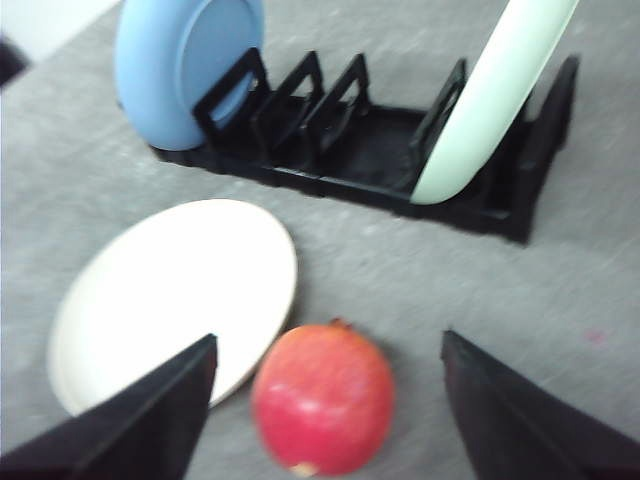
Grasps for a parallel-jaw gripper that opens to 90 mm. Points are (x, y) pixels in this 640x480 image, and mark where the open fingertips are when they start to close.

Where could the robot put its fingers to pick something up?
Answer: [[239, 247], [276, 213]]

